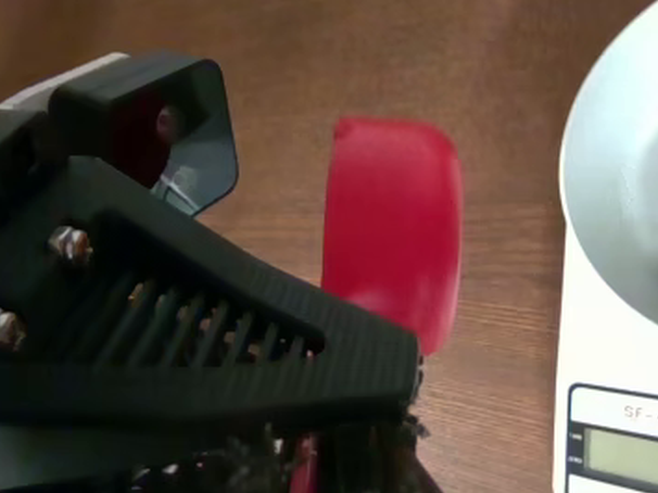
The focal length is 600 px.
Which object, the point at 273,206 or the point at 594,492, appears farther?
the point at 273,206

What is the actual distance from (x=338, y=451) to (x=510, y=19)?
0.28 meters

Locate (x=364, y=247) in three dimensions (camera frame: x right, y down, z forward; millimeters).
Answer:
(7, 0, 117)

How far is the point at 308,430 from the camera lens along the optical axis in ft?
0.29

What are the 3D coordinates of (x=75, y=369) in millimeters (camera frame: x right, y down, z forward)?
(-35, 17, 83)

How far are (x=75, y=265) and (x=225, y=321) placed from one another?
0.03m

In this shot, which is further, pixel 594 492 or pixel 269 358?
pixel 594 492

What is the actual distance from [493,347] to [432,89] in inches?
5.68

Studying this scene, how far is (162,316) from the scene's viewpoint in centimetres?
10.0

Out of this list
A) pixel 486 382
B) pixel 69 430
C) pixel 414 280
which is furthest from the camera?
pixel 486 382

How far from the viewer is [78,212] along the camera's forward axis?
0.11 metres

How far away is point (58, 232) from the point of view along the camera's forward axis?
0.10m

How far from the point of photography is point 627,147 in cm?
22.7

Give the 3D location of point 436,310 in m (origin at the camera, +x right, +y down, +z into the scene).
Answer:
(0.021, 0.013, 0.117)

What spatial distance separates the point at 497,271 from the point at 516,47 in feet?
0.38

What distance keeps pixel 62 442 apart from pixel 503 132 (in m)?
0.27

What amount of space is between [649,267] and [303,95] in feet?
0.80

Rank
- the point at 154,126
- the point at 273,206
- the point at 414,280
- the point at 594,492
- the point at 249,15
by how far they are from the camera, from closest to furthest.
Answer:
the point at 414,280 < the point at 154,126 < the point at 594,492 < the point at 273,206 < the point at 249,15

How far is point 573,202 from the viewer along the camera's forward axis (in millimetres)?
204

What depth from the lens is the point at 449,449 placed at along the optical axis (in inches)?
12.39

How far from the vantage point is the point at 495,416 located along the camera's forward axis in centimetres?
30.1

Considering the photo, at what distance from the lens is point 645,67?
209 millimetres

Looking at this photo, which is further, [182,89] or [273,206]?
[273,206]
